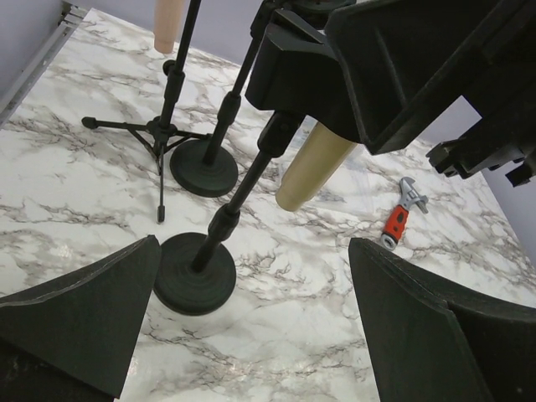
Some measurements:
From the wrist camera's view, if the gripper slides left, is it moving toward or away from the beige microphone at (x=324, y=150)? away from
Quick one, camera's view: which side of the beige microphone is farther from the gripper, right or left? right
